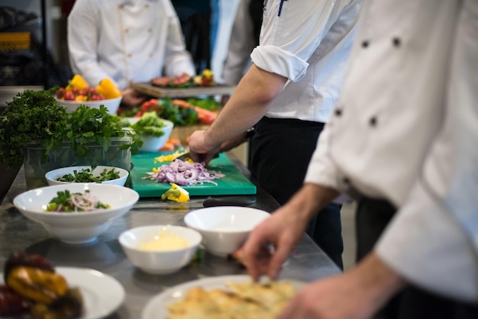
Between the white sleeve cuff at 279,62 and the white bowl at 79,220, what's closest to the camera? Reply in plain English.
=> Between the white sleeve cuff at 279,62 and the white bowl at 79,220, the one more in the foreground is the white bowl.
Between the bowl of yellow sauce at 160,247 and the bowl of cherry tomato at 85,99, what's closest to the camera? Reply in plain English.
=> Between the bowl of yellow sauce at 160,247 and the bowl of cherry tomato at 85,99, the one more in the foreground is the bowl of yellow sauce.
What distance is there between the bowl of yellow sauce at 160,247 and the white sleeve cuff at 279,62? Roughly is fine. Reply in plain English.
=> The white sleeve cuff at 279,62 lies at a distance from the bowl of yellow sauce at 160,247 of about 0.6 m.
